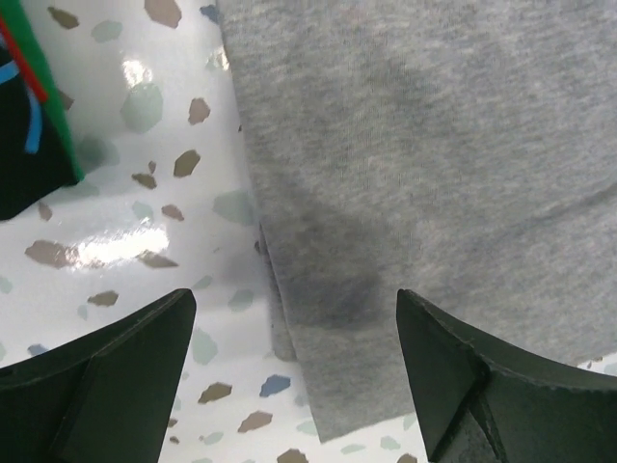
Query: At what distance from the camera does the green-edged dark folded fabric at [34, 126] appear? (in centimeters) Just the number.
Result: 10.4
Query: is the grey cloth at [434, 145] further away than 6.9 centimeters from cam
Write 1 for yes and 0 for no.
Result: 1
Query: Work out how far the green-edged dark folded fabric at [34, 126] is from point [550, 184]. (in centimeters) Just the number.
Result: 19.6
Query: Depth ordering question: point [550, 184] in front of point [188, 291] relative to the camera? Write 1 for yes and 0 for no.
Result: 0
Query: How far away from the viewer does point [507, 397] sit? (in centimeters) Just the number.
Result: 6.5
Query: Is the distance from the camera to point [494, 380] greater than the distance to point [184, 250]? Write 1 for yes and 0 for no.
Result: 0
